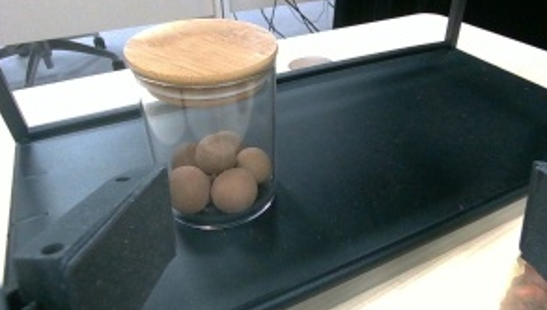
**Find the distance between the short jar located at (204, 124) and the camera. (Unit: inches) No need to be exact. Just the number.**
7

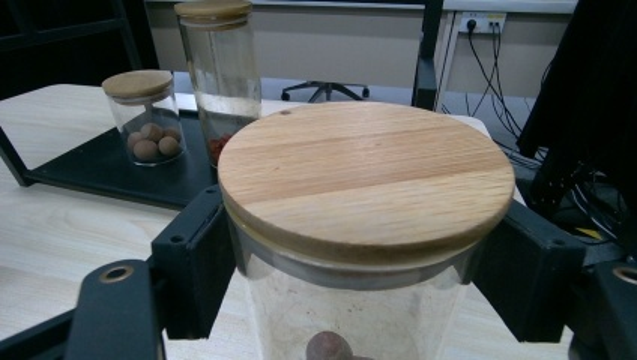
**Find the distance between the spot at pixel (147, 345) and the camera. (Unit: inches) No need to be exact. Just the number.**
2

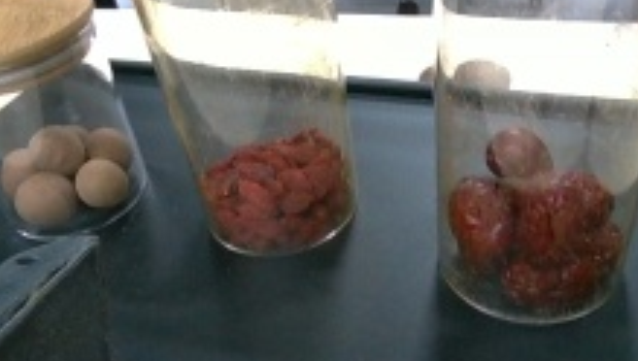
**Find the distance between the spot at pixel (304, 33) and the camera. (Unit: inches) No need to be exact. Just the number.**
8

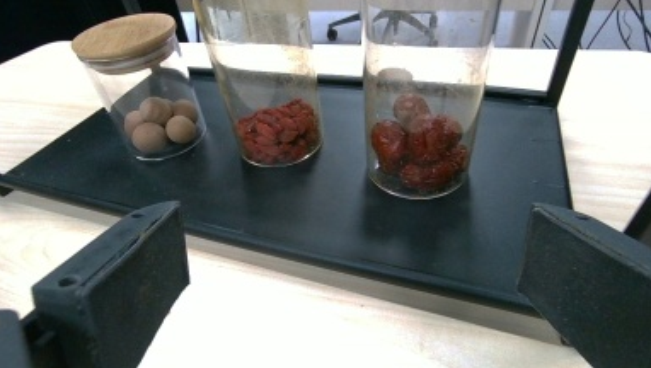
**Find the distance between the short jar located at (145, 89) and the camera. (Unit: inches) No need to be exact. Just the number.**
10

